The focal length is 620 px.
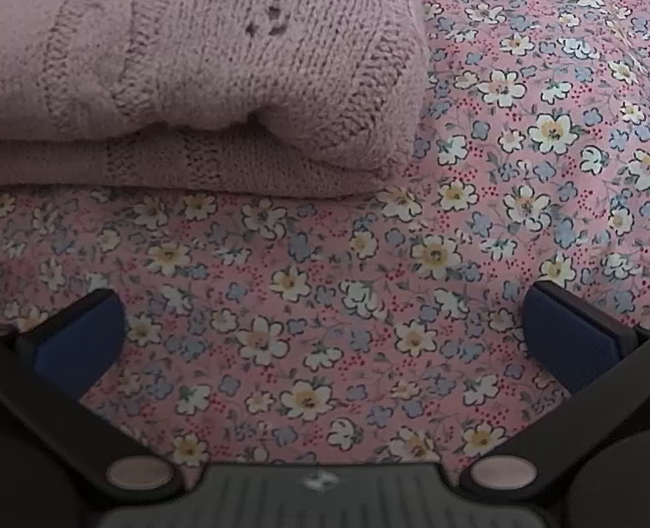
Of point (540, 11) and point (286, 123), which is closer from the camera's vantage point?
point (286, 123)

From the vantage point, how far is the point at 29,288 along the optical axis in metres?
0.160

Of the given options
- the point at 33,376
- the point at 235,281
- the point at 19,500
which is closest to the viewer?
the point at 19,500

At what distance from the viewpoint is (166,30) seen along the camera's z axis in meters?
0.126

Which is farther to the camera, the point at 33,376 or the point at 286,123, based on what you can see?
the point at 286,123

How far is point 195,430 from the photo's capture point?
13.5 cm

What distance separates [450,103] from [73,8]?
0.103 metres

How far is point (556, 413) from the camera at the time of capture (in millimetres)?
70

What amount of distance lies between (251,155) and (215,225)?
23 millimetres

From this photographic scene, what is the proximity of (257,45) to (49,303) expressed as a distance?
0.295 ft

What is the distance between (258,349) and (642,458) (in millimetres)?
98

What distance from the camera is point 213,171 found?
0.156 meters

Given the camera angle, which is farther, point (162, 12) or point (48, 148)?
point (48, 148)

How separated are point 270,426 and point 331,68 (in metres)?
0.078

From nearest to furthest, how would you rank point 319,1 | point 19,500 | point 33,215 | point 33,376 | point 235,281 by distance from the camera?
point 19,500 → point 33,376 → point 319,1 → point 235,281 → point 33,215

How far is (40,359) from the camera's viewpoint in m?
0.093

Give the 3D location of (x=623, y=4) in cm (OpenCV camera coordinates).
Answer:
(10.1, -8.3, 17.8)

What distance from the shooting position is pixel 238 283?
15.3 centimetres

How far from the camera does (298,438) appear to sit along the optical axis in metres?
0.131

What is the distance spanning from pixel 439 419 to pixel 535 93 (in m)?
0.091

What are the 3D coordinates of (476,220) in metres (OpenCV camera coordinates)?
(0.037, -0.010, 0.149)

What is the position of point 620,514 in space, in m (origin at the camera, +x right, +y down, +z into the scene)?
(0.028, 0.026, 0.052)

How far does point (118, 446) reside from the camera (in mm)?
65
